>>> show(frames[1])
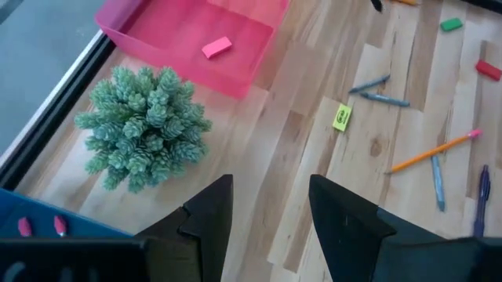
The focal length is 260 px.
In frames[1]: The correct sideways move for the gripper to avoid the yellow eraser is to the left.
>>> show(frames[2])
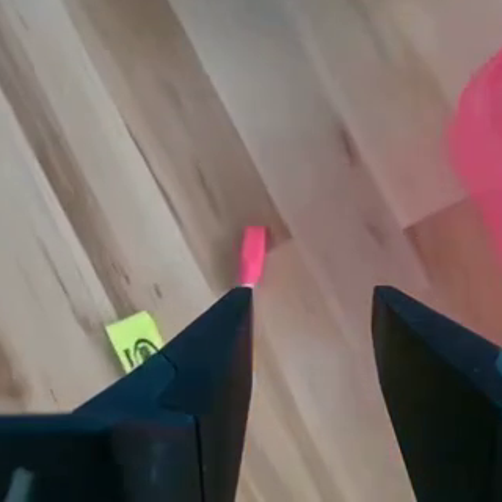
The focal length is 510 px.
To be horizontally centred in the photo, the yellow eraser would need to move right.
